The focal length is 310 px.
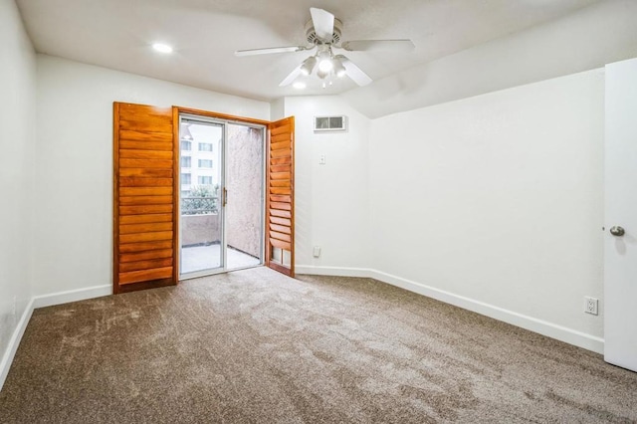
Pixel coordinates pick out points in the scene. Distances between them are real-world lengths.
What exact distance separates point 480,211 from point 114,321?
137 inches

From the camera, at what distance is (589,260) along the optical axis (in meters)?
2.29

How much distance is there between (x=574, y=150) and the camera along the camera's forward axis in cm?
236

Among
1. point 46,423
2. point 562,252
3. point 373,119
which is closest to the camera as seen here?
point 46,423

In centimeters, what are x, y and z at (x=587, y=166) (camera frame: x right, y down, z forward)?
(202, -34, 229)

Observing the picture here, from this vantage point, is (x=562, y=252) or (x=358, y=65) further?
(x=358, y=65)

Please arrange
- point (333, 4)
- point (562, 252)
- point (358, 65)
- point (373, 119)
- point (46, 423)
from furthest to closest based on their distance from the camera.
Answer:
point (373, 119)
point (358, 65)
point (562, 252)
point (333, 4)
point (46, 423)

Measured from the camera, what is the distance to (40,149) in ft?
9.65

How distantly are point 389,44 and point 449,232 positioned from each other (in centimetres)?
199

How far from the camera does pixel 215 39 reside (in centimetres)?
255

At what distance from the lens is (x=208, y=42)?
2.60m

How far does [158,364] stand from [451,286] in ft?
8.94

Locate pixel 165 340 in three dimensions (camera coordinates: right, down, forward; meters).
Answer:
(-1.17, 0.99, 2.35)

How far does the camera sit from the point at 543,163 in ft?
8.27

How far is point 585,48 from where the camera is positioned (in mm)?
2162

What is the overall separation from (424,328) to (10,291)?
10.1ft

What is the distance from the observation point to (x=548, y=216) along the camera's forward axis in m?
2.50

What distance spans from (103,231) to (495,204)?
3993 mm

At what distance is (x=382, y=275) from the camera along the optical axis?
3934mm

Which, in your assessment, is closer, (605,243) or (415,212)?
(605,243)

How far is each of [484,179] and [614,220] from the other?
103 centimetres

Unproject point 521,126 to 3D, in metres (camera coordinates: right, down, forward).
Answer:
(1.75, -0.74, 2.64)
